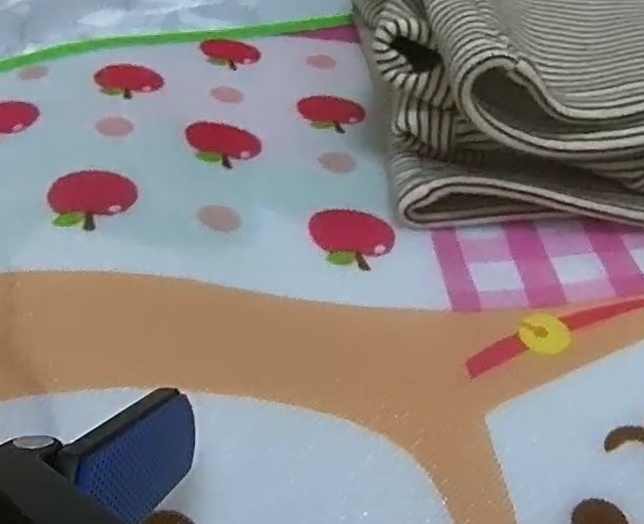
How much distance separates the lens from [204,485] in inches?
6.82

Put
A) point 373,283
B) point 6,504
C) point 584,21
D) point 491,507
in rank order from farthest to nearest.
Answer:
point 584,21 → point 373,283 → point 491,507 → point 6,504

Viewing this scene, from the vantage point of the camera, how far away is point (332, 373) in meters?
0.207

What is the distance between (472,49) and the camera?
0.224 m

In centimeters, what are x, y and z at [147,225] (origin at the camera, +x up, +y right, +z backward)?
(1.1, -5.7, -24.0)

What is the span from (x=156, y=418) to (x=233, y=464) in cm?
5.3

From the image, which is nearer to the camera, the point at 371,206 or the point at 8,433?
the point at 8,433

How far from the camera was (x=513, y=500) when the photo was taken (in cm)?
17.9

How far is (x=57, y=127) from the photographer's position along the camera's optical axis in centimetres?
27.3

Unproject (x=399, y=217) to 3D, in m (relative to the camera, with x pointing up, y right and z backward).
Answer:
(0.016, 0.028, -0.267)

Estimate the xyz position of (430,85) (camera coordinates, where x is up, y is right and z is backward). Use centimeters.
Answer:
(5.9, 3.5, -24.4)

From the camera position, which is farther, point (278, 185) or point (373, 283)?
point (278, 185)

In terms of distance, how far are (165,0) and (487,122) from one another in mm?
280

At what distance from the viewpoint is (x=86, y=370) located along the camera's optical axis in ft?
0.641

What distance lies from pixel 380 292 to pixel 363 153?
0.076 metres

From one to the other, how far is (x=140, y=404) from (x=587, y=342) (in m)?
0.151

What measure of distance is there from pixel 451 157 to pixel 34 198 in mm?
147

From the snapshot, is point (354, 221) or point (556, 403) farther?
point (354, 221)

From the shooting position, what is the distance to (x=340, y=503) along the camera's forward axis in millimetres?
173

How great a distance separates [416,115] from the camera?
0.845 ft

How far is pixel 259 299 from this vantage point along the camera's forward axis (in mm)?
224

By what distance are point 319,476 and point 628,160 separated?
163mm

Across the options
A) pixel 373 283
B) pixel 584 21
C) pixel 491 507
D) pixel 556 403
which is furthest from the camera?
pixel 584 21
